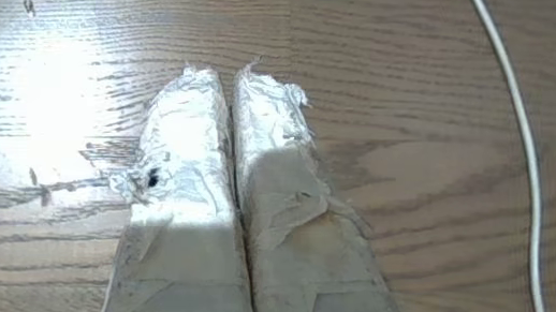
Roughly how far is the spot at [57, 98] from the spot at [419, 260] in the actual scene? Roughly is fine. 14 in
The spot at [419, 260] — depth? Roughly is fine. 25 in
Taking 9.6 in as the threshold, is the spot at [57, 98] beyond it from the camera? yep
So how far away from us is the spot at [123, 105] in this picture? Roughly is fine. 24 in
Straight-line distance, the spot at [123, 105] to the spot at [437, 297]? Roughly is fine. 13 in
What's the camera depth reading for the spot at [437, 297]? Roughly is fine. 25 in
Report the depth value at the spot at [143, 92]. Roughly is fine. 24 in
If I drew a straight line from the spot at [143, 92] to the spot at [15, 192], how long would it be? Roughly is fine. 6 in
